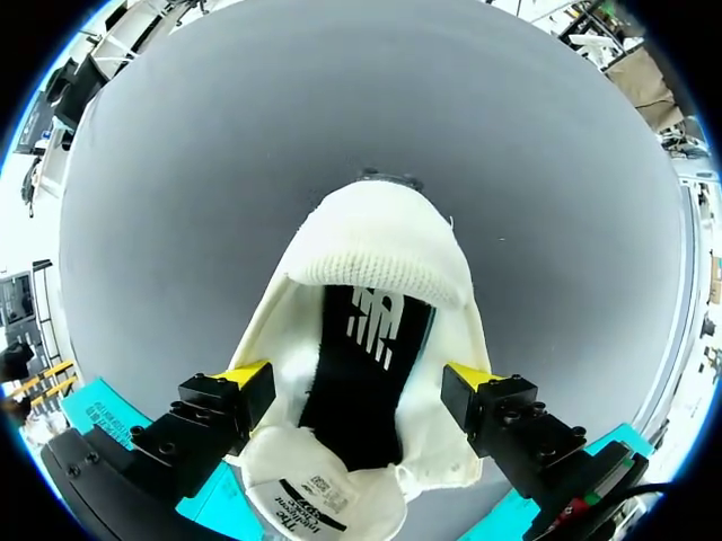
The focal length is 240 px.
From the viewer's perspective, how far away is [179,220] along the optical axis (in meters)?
0.167

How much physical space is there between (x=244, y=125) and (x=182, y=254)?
125 mm

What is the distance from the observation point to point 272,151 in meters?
0.157

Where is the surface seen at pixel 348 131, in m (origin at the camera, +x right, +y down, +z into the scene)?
(-0.008, -0.107, 0.152)

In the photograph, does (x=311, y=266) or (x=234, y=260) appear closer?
(x=311, y=266)

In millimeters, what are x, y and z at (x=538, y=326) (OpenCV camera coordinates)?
(158, 44, 163)

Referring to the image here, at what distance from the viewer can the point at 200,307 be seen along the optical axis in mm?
176

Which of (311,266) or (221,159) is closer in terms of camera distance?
(311,266)

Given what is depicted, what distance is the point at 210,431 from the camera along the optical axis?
0.150 feet

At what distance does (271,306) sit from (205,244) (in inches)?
4.87

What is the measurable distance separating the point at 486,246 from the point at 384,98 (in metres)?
0.138

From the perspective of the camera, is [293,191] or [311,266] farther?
[293,191]

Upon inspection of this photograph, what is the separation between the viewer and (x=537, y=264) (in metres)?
0.156

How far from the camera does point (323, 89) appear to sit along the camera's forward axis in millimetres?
147

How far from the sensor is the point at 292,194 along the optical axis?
16.0 cm

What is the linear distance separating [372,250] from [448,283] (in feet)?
0.099

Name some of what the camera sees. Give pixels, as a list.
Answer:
- black insole [362,372]
- tongue [328,496]

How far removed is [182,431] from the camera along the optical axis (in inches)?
1.60
